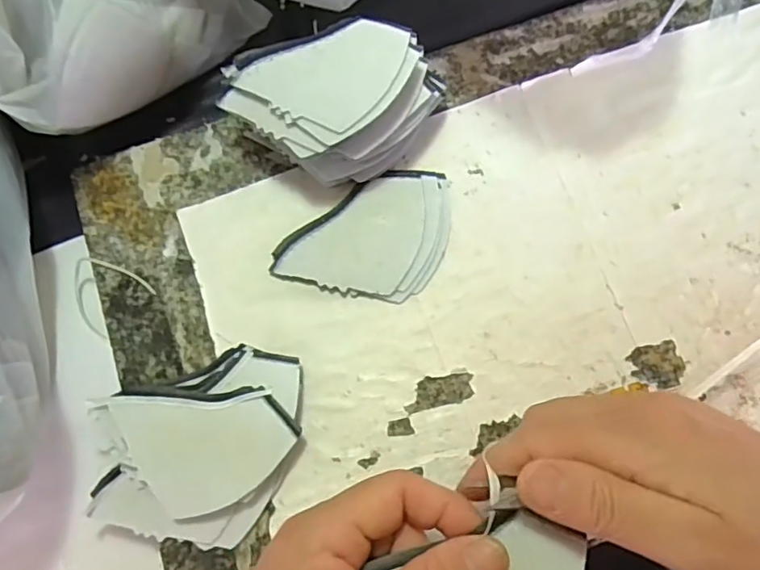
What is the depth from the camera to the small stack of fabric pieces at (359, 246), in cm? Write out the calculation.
Edge pixels: (276, 247), (447, 246)
Actual size across the view ~ 9.9 cm
Size in pixels = sqrt((447 - 276)**2 + (247 - 246)**2) = 171 px
Focal length ~ 560 px
Depth = focal length * actual size / size in pixels = 560 * 9.9 / 171 = 32.4 cm
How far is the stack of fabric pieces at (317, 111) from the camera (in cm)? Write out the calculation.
Edge pixels: (242, 54), (394, 165)
Actual size across the view ~ 10.6 cm
Size in pixels = sqrt((394 - 242)**2 + (165 - 54)**2) = 188 px
Depth = focal length * actual size / size in pixels = 560 * 10.6 / 188 = 31.6 cm
